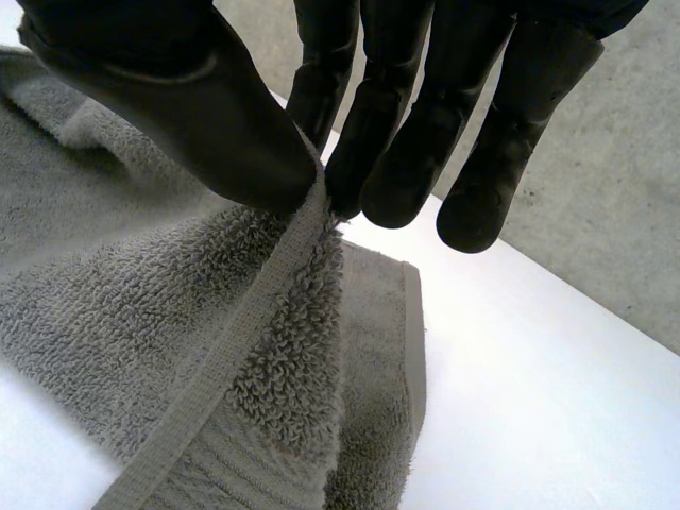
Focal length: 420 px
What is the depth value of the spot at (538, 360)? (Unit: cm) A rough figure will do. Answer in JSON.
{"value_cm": 38}

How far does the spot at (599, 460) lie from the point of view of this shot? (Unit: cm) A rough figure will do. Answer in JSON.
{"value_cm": 30}

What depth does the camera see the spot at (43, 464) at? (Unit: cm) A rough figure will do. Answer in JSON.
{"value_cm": 17}

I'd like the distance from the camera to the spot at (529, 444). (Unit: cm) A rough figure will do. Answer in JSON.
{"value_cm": 29}

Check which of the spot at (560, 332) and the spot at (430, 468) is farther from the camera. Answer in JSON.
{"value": "spot at (560, 332)"}

